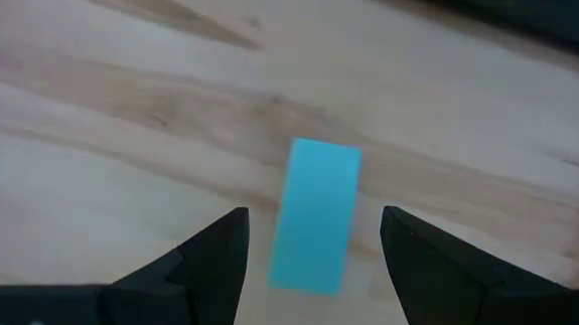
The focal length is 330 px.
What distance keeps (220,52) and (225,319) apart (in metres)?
0.115

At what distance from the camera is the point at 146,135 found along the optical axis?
146 mm

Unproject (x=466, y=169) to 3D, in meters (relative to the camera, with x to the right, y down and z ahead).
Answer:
(0.083, 0.003, 0.155)

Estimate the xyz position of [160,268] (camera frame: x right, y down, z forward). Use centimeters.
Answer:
(-2.6, 2.1, 6.6)

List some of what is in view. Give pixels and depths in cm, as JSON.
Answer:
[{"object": "light blue bar", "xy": [314, 214], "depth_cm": 13.5}]

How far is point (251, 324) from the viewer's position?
144 millimetres

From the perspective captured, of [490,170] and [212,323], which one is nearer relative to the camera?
[212,323]

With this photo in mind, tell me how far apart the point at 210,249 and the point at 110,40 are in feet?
0.402

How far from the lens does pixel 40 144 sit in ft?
0.469

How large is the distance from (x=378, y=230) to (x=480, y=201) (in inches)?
2.02

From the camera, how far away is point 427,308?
0.078 m

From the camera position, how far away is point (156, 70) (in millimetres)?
148

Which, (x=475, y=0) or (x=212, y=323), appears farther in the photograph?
(x=475, y=0)

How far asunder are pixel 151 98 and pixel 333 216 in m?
0.096

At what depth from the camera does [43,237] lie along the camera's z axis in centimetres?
14.0

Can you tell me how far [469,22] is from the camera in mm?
159

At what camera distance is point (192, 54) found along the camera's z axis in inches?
5.91
